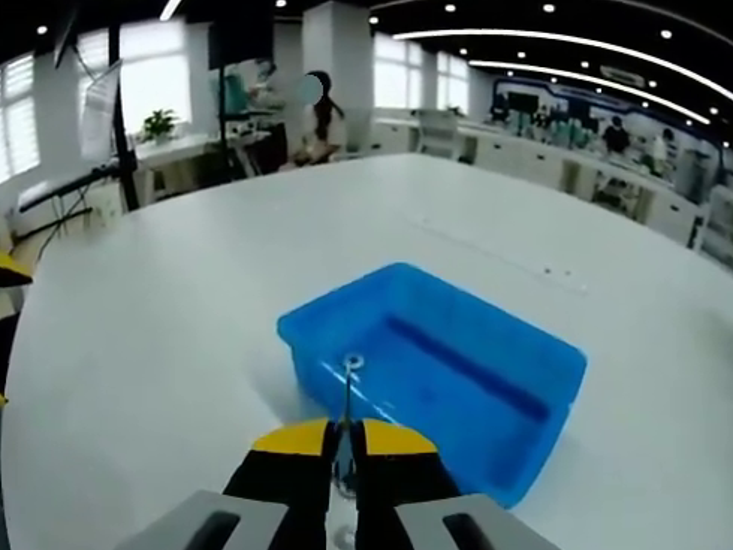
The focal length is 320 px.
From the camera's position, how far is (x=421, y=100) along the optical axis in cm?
525.6

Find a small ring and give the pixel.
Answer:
[352,363]

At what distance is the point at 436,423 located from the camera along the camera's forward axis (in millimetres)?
182

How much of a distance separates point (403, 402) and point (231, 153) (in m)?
2.29

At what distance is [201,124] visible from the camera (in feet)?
11.59

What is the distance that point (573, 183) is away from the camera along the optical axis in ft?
7.79

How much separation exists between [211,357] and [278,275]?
0.13 metres

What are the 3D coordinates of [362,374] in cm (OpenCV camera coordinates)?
(-0.2, 7.1, 21.7)

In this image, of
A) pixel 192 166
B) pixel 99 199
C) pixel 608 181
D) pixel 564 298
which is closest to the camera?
pixel 564 298

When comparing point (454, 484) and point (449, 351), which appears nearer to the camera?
point (454, 484)

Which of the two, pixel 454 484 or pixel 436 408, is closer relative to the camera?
pixel 454 484

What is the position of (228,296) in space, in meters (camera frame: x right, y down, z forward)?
(-0.138, 0.022, 0.296)

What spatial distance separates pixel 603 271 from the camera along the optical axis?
1.216 feet

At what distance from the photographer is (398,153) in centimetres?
307.0

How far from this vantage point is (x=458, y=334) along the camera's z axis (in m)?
0.23

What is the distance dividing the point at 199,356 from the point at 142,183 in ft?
6.56

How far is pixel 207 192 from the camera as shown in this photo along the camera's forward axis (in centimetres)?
63.5

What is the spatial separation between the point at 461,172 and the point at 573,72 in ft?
18.07
